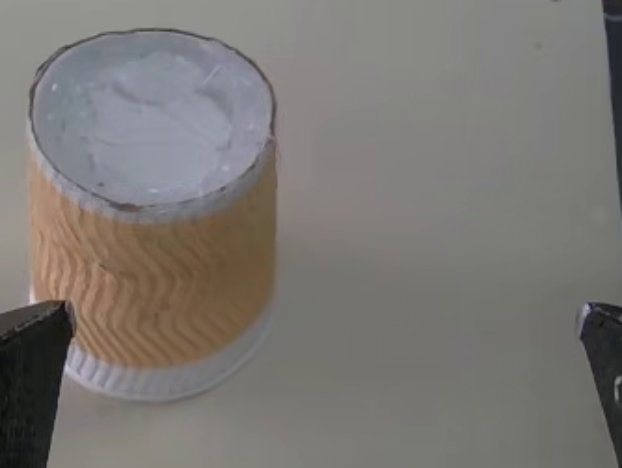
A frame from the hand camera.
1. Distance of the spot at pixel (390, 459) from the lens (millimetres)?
215 millimetres
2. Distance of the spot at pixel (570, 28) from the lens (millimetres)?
338 millimetres
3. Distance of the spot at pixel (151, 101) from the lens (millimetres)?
161 millimetres
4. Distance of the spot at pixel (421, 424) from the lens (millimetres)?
223 millimetres
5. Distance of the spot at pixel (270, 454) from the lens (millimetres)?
209 millimetres
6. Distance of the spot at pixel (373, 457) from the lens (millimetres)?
214 millimetres
